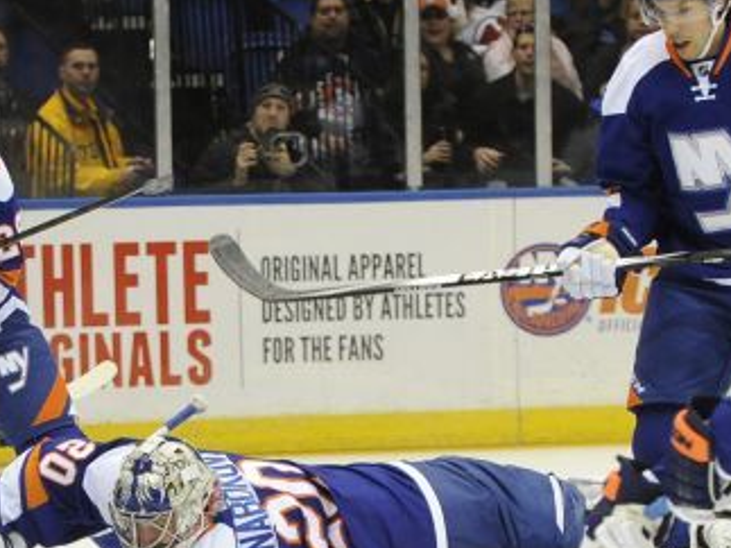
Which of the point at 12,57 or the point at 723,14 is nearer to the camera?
the point at 723,14

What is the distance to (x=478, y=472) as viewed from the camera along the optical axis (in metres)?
7.83

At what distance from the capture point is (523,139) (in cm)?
1483

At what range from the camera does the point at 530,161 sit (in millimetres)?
14829

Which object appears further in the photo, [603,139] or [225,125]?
[225,125]

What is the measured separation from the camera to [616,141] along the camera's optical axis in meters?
9.03

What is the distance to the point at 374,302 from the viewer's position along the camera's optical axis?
14.3 metres

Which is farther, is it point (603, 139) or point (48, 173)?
point (48, 173)

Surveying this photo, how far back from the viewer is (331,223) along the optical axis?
14.2m

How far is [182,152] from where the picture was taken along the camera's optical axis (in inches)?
572

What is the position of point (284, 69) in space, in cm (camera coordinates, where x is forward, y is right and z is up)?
(1471, -26, 64)

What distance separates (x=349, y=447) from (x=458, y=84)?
1.33 meters

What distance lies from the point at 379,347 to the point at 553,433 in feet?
2.01

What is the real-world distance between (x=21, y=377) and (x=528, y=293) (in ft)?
15.9

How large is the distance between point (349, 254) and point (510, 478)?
6449mm

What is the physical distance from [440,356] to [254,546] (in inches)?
281

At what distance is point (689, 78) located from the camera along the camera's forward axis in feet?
29.2

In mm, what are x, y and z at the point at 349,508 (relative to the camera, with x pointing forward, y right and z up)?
(7504, -25, -375)

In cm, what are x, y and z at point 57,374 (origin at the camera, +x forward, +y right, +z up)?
(979, -64, -21)

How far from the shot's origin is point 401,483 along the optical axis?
769 cm

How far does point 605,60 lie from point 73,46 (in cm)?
177
